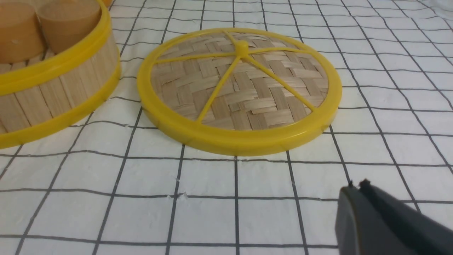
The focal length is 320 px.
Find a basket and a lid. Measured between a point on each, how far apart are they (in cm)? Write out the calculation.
Basket: pixel (53, 88), depth ≈ 28.0 cm
Lid: pixel (240, 88), depth ≈ 31.2 cm
Difference across the image ≈ 16.4 cm
Depth difference = 31.2 - 28.0 = 3.2 cm
Straight-line distance = sqrt(difference across the image^2 + depth difference^2) = sqrt(16.4^2 + 3.2^2) = 16.7 cm
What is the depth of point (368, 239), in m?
0.082
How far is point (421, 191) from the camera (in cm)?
26.6
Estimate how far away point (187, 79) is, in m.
0.328
